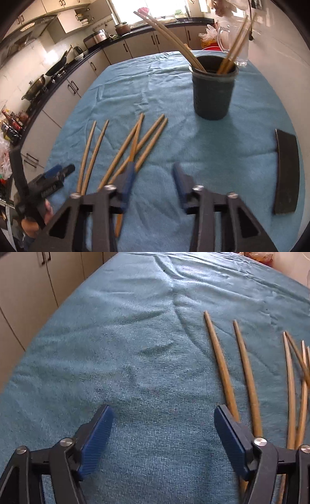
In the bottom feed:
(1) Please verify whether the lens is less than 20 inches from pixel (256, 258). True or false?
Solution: false
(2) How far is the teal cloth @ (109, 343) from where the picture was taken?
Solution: about 6.3 inches
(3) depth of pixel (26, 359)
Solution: about 5.6 inches
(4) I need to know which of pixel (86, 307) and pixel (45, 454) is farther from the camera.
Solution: pixel (86, 307)
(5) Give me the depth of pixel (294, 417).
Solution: about 5.1 inches
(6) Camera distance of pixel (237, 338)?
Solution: about 7.1 inches
